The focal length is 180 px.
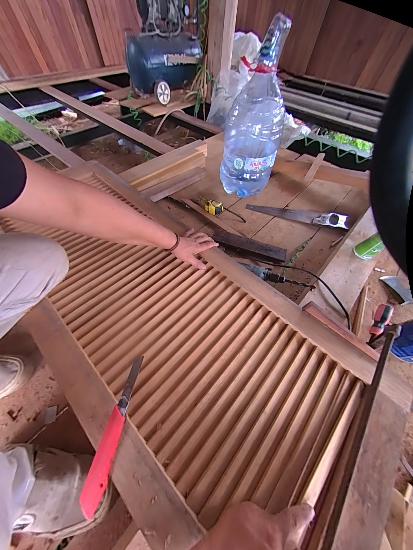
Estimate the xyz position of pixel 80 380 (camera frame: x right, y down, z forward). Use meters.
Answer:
(-0.253, 0.211, 0.355)

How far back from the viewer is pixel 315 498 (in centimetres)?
28.7

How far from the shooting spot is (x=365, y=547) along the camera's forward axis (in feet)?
0.87

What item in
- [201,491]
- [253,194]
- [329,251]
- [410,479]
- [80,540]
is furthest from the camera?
[253,194]

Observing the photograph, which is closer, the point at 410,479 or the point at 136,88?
the point at 410,479

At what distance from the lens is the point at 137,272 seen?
531 mm

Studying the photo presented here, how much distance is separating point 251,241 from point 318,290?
1.002 ft

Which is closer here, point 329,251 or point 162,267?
point 162,267

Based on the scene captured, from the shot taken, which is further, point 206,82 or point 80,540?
point 206,82

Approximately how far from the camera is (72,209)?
0.27 m

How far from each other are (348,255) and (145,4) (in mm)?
2032

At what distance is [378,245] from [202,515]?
78.3 cm

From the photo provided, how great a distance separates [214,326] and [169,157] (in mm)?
950

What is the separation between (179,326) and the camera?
437mm

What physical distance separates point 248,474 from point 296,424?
4.88 inches

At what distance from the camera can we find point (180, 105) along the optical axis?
1.61 meters

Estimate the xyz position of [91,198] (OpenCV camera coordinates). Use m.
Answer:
(-0.190, -0.126, 0.292)

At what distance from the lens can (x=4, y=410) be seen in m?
0.43

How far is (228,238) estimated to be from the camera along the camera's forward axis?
0.71 meters

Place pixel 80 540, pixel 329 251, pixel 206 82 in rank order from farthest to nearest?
1. pixel 206 82
2. pixel 329 251
3. pixel 80 540

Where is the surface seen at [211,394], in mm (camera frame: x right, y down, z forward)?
(10, 247, 365)

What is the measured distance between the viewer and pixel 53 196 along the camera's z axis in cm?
24.0

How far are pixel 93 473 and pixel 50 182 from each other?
0.45m
